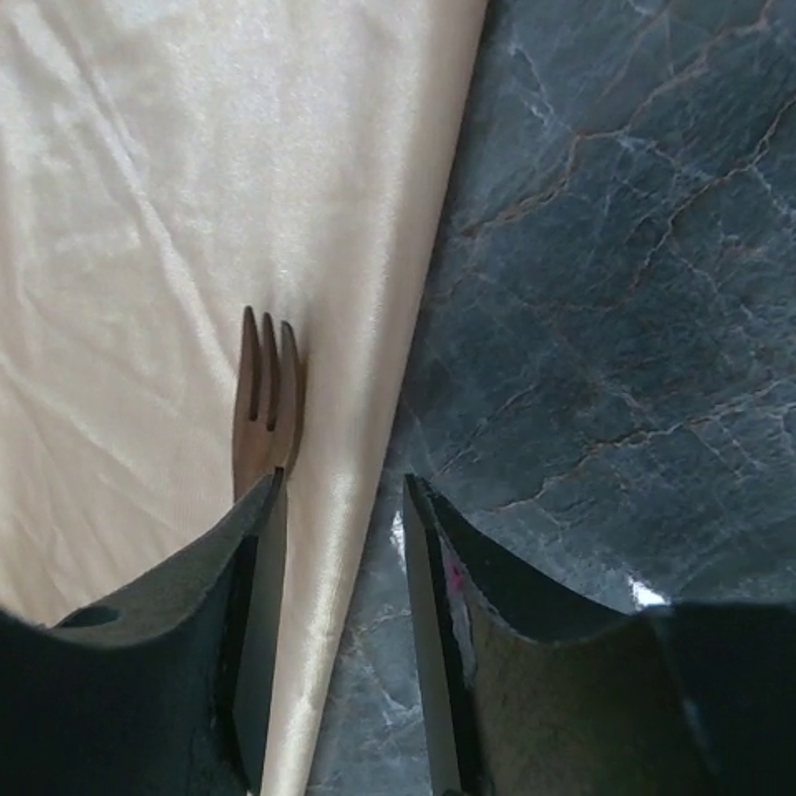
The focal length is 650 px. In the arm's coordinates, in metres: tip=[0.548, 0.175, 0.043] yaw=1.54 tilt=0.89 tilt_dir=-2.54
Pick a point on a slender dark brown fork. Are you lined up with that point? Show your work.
Slender dark brown fork: pixel (269, 397)
Where the gripper would land if lowered vertically: (401, 464)
Error right in the picture: about -0.037 m
Error up in the picture: about 0.015 m
Picture right, in the arm's axes = (cos(yaw), sin(yaw)) = (cos(1.54), sin(1.54)) = (0.031, 1.000)
Picture up, in the arm's axes = (-sin(yaw), cos(yaw)) = (-1.000, 0.031)
Move = error right * picture right + error up * picture up = -0.037 * (0.031, 1.000) + 0.015 * (-1.000, 0.031) = (-0.016, -0.037) m
Goal = tip + move = (0.548, 0.175) + (-0.016, -0.037) = (0.532, 0.138) m
Distance to move = sqrt((-0.016)^2 + (-0.037)^2) = 0.040 m
Lined up (within 0.02 m)? 0.040 >= 0.02, so no
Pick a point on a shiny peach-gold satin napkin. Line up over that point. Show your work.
Shiny peach-gold satin napkin: pixel (136, 169)
Where the gripper would land if lowered vertically: (401, 464)
Error right in the picture: about -0.095 m
Error up in the picture: about 0.081 m
Picture right, in the arm's axes = (cos(yaw), sin(yaw)) = (cos(1.54), sin(1.54)) = (0.031, 1.000)
Picture up, in the arm's axes = (-sin(yaw), cos(yaw)) = (-1.000, 0.031)
Move = error right * picture right + error up * picture up = -0.095 * (0.031, 1.000) + 0.081 * (-1.000, 0.031) = (-0.084, -0.092) m
Goal = tip + move = (0.548, 0.175) + (-0.084, -0.092) = (0.464, 0.083) m
Distance to move = sqrt((-0.084)^2 + (-0.092)^2) = 0.125 m
Lined up already (within 0.02 m)? 0.125 >= 0.02, so no
